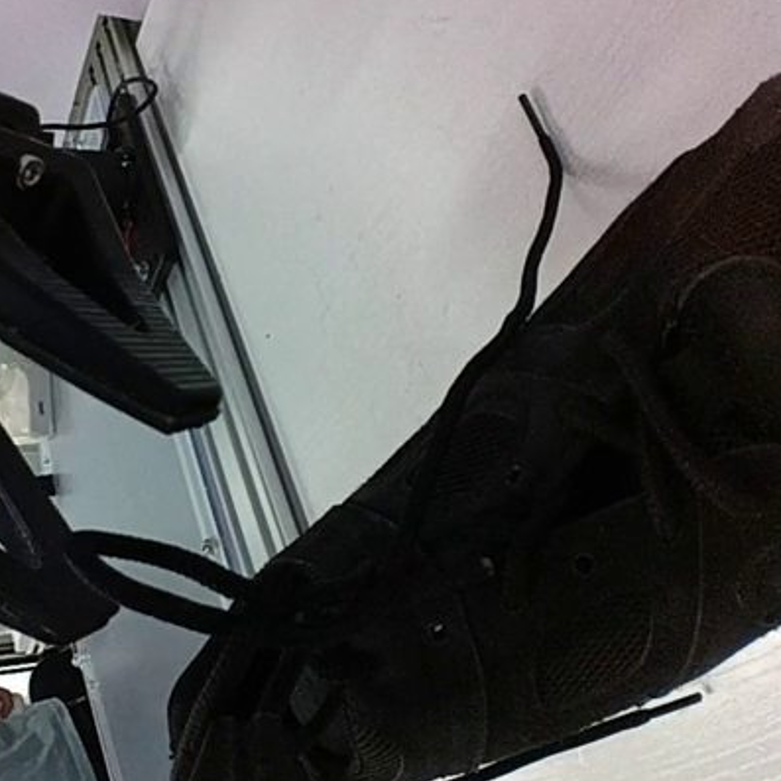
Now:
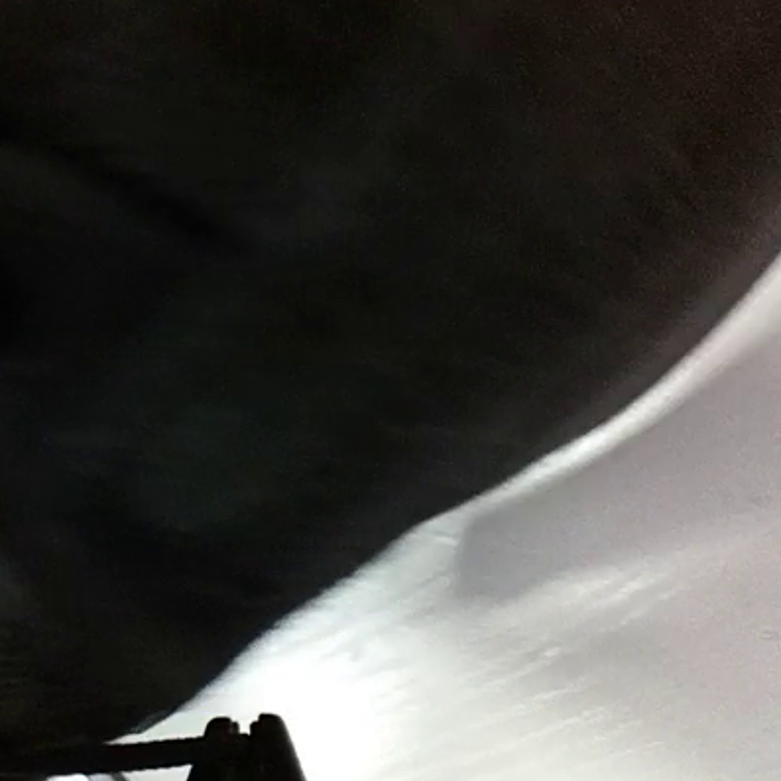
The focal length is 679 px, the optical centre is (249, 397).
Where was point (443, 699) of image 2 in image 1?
[725, 743]
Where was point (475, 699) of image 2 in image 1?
[747, 744]
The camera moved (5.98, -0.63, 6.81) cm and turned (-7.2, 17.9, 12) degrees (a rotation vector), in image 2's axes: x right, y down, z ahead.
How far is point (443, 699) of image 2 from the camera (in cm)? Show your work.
Match in image 1: (725, 743)
Lens distortion: too large to triangulate
Depth by eye: about 11.7 cm
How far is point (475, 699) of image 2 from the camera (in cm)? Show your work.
Match in image 1: (747, 744)
Lens distortion: too large to triangulate
Depth by eye: about 11.2 cm
